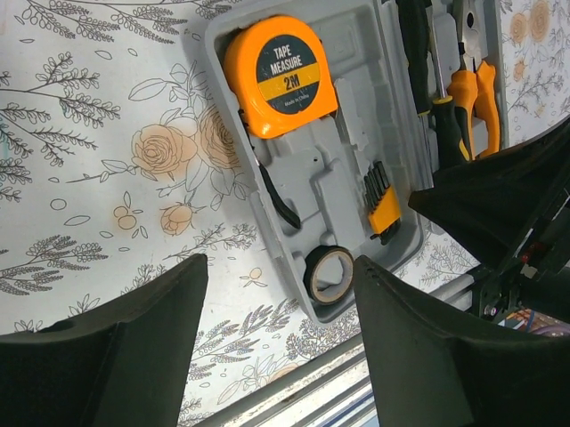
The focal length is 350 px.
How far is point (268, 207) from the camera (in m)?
0.203
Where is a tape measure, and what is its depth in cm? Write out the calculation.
Pixel: (276, 67)
Edge pixels: (258, 22), (300, 125)
Size in the image = sqrt((300 - 258)^2 + (125 - 22)^2) = 111 px
Physical size: about 5.6 cm
Depth = focal length * physical size / size in the image = 350 * 5.6 / 111 = 17.7 cm
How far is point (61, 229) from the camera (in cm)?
16.8
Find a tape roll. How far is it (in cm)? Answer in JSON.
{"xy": [329, 271], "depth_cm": 24.6}
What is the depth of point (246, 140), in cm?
18.2
